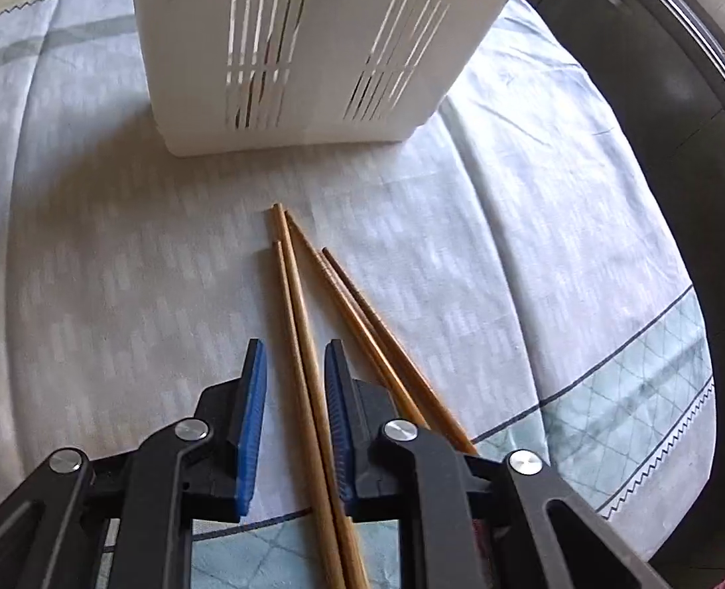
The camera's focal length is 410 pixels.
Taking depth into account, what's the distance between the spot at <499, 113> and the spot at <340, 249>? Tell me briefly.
159 mm
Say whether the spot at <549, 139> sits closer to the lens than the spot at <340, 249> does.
No.
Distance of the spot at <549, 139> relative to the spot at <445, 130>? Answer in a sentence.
I'd say 94 mm.
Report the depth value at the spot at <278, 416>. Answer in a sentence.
The spot at <278, 416> sits about 154 mm away.
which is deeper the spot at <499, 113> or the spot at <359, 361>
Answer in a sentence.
The spot at <499, 113> is further away.
